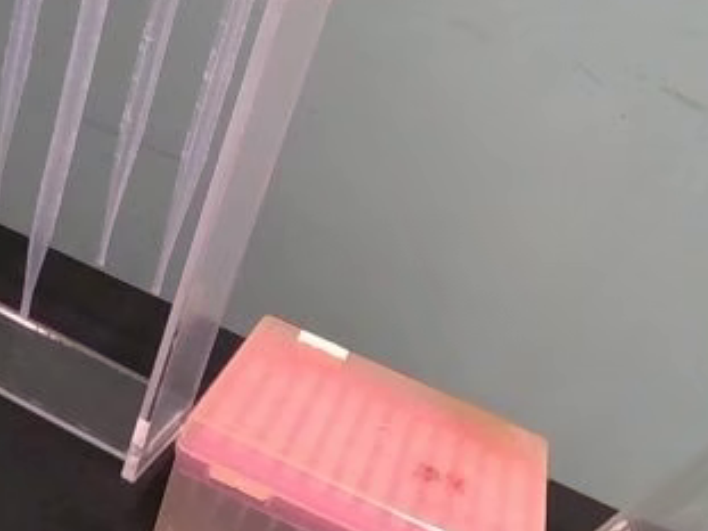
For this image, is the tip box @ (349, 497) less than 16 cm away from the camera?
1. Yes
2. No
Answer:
2. No
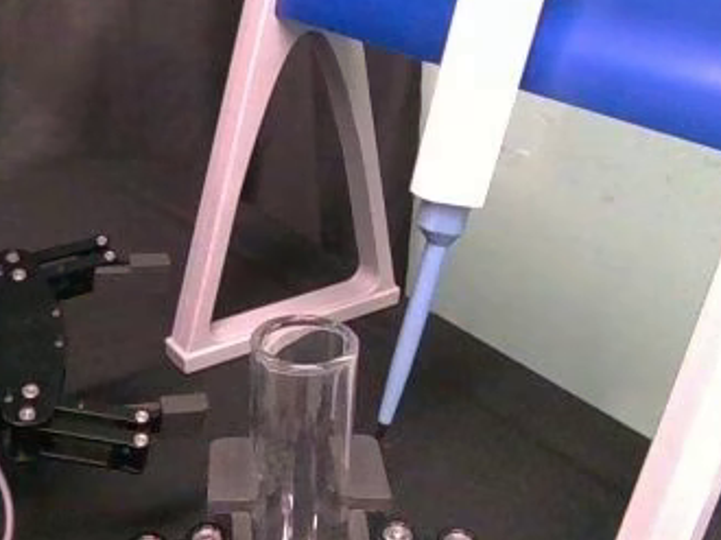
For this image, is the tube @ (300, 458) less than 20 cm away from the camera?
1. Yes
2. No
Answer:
1. Yes
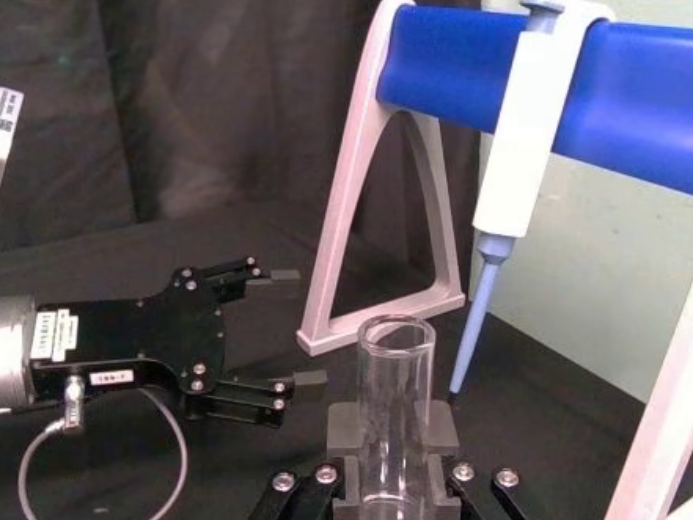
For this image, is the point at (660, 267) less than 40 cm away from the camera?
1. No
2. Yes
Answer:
1. No
